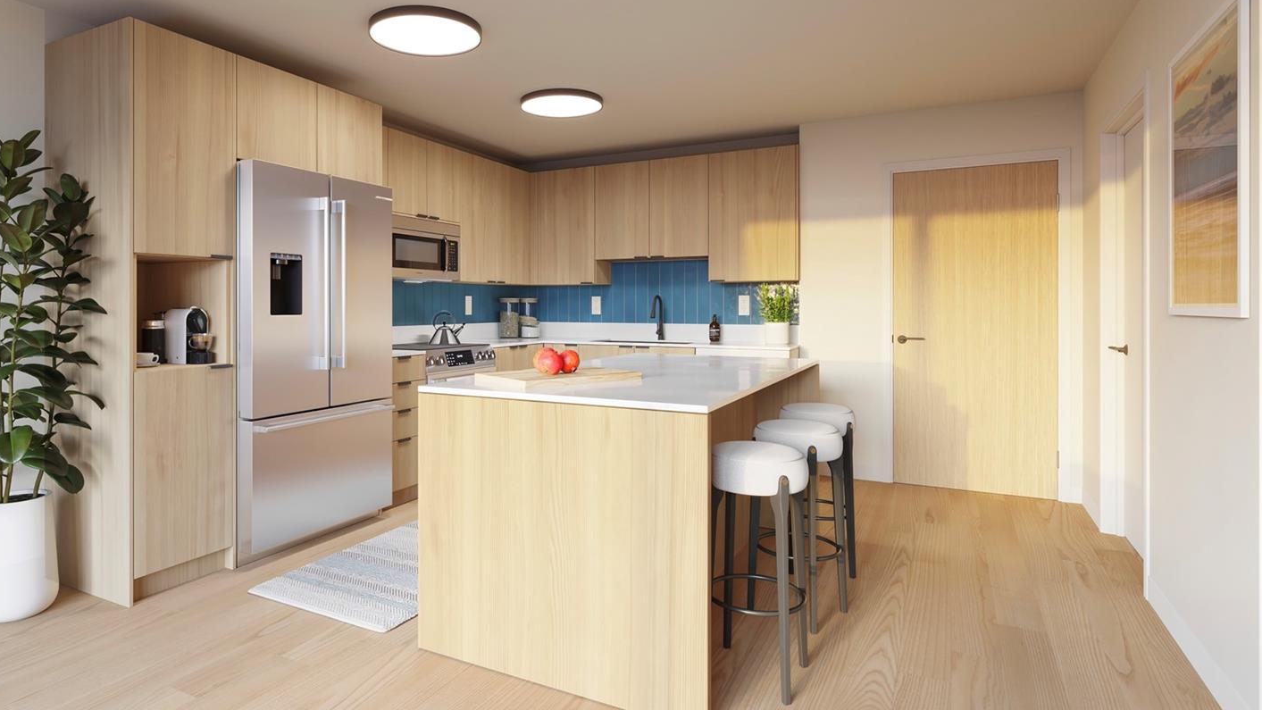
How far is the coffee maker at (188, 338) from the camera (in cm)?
314.8
